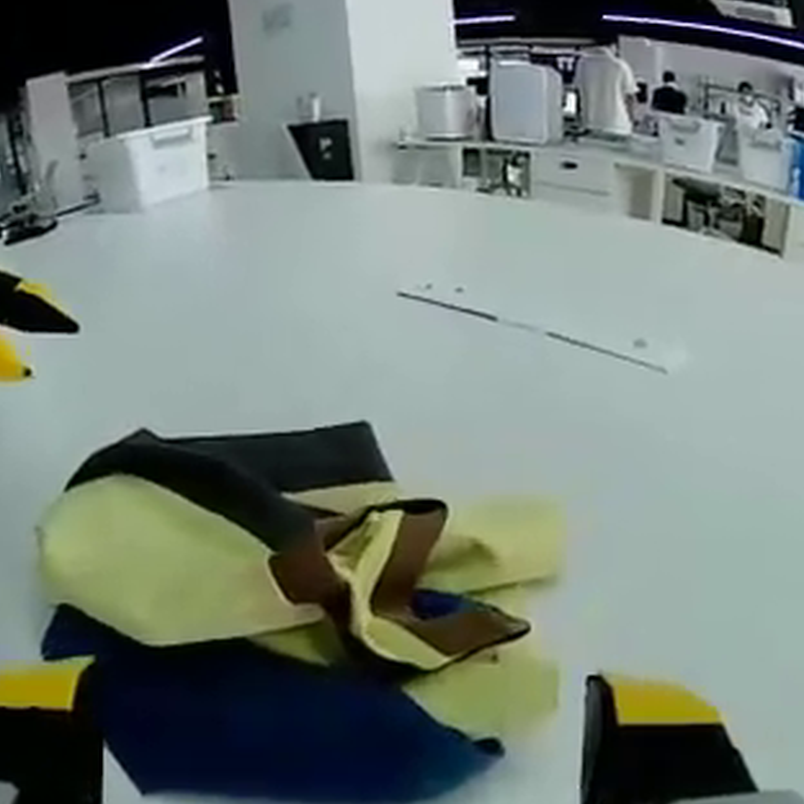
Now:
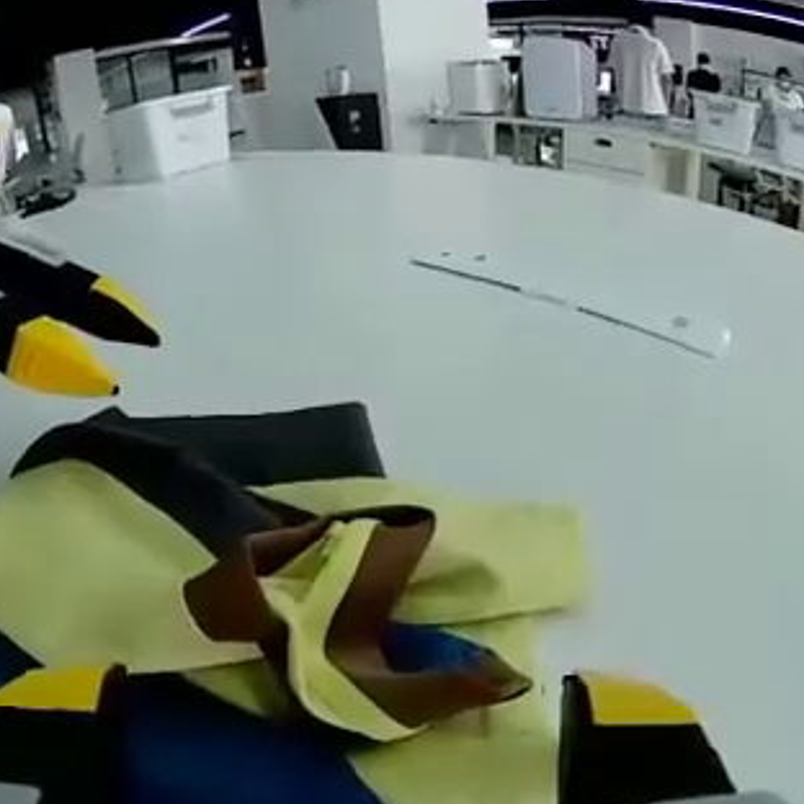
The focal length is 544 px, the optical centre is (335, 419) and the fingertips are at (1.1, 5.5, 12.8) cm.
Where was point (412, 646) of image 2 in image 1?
[435, 605]
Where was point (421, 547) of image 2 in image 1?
[438, 530]
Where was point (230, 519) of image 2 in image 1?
[276, 516]
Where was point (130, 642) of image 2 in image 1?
[212, 613]
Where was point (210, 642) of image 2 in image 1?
[288, 605]
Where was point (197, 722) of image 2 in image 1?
[266, 676]
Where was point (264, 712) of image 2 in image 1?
[325, 661]
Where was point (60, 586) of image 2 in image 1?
[138, 573]
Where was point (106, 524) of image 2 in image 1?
[169, 523]
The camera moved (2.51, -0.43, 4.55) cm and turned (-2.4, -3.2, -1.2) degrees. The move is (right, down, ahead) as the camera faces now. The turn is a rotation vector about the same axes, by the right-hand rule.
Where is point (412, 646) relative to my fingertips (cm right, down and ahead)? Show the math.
In image 1: (435, 605)
Lens distortion: large, but it mostly cancels out here
Without the rotation = (435, 605) rotated by (2.4, 3.2, 1.2) degrees = (462, 584)
Shift in y = 584 - 646 = -62 px
Pixels from centre = 584 - 419 = 165 px
Depth = (focal length × move down - pixels from centre × move ahead) / shift = (544 × (-0.43) - 165 × 4.55) / (-62) = (-233.92 - 750.75) / (-62) = -984.67 / (-62) = 15.9 cm
Right of the camera ≈ 2.4 cm
Down from the camera ≈ 7.1 cm
Offset = (right, down, depth) - fingertips = (2.4, 7.1, 15.9) - (1.1, 5.5, 12.8) = (1.3, 1.6, 3.1) cm
Between the fingers? no
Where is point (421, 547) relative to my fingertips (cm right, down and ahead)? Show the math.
In image 1: (438, 530)
Lens distortion: small
Without the rotation = (438, 530) rotated by (2.4, 3.2, 1.2) degrees = (467, 510)
Shift in x = 467 - 421 = 46 px
Pixels from centre = 467 - 335 = 132 px
Depth = (focal length × move right - pixels from centre × move ahead) / shift = (544 × 2.51 - 132 × 4.55) / 46 = (1365.44 - 600.6) / 46 = 764.84 / 46 = 16.6 cm
Right of the camera = (x - centre x) × depth / focal length = (421 - 335) × 16.6 / 544 = 2.6 cm
Down from the camera = (y - centre y) × depth / focal length = (547 - 419) × 16.6 / 544 = 3.9 cm
Offset = (right, down, depth) - fingertips = (2.6, 3.9, 16.6) - (1.1, 5.5, 12.8) = (1.5, -1.6, 3.8) cm
Between the fingers? no
